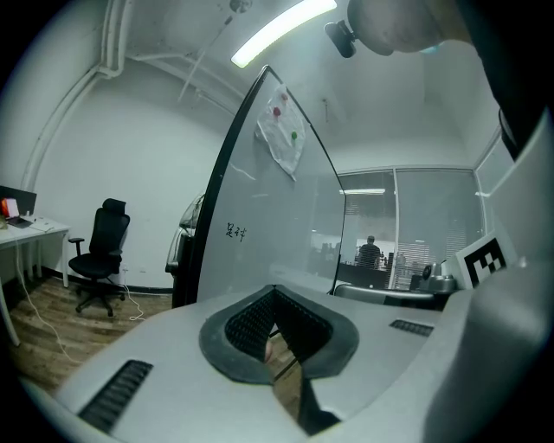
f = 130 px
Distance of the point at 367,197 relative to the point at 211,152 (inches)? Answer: 98.3 in.
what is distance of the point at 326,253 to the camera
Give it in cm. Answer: 77.4 cm.
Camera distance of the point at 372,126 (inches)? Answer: 63.7 in.
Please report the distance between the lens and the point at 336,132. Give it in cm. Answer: 204.5 cm.
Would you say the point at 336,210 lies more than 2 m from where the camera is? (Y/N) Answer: N.
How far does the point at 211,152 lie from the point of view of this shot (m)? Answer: 1.900 m.
